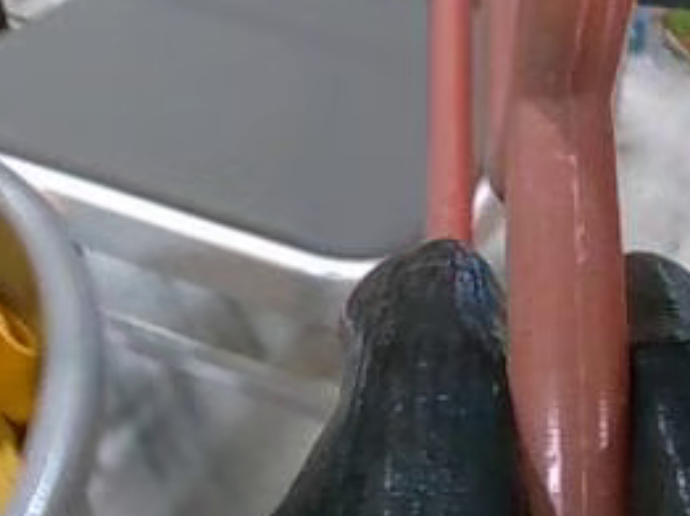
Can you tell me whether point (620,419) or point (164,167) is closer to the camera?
point (620,419)

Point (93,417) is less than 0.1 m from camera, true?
no

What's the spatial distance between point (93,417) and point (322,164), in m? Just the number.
0.38

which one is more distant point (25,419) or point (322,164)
point (322,164)

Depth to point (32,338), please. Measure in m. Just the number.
0.39

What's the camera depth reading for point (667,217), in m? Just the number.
1.21

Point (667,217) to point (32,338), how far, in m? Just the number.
0.96

